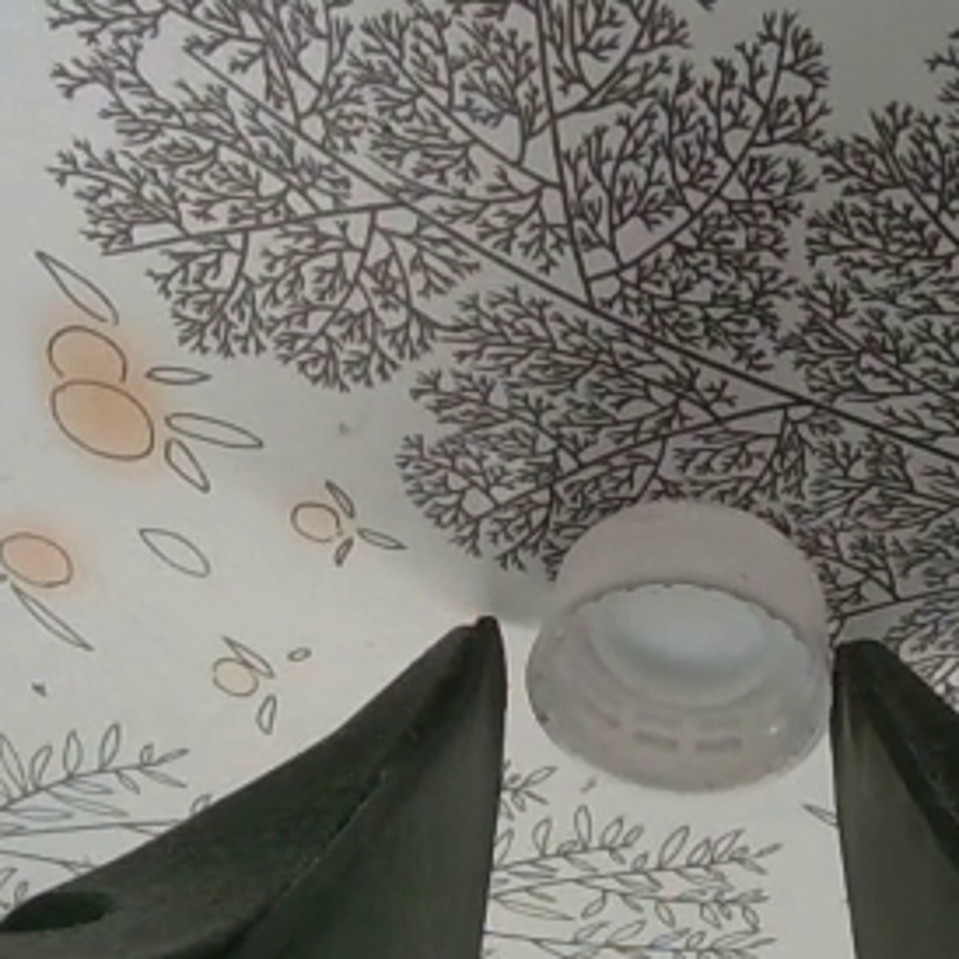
**check: width of the white bottle cap near (680, 666) < 5 cm? Format: JSON**
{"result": true}

